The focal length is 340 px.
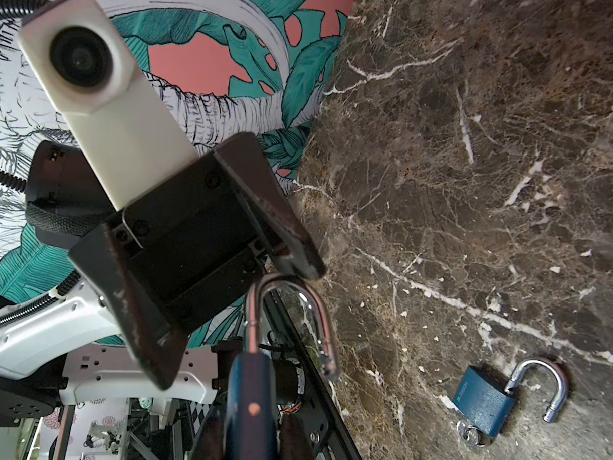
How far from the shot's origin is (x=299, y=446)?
76 mm

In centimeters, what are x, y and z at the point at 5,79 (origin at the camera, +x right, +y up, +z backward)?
(-48.8, 23.1, -47.4)

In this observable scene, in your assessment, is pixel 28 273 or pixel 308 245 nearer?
pixel 308 245

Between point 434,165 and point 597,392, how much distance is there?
22.3cm

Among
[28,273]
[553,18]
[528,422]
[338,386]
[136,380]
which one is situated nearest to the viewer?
[528,422]

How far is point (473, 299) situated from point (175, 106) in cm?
54.5

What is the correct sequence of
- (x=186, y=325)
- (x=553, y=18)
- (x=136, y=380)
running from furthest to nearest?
(x=136, y=380) → (x=553, y=18) → (x=186, y=325)

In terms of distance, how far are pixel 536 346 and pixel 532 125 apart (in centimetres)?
16.5

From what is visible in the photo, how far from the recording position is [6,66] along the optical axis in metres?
0.47

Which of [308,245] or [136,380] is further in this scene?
[136,380]

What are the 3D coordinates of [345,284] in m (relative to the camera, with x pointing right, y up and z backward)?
(0.049, -0.073, -0.487)

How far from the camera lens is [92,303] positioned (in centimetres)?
26.7

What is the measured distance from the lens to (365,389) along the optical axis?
1.368 feet

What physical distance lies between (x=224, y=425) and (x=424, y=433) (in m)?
0.32

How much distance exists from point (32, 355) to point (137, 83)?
30.7 centimetres

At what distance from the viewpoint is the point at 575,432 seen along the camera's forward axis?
0.25 meters

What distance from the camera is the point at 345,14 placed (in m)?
0.66

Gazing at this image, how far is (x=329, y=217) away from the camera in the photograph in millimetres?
553

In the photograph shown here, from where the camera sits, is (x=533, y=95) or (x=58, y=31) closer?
(x=58, y=31)

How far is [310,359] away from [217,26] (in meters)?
0.55

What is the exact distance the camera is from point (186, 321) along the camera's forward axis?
0.16 metres

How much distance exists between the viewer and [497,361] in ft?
0.99

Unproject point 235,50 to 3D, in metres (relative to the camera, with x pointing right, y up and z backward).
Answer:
(-0.134, 0.303, -0.607)
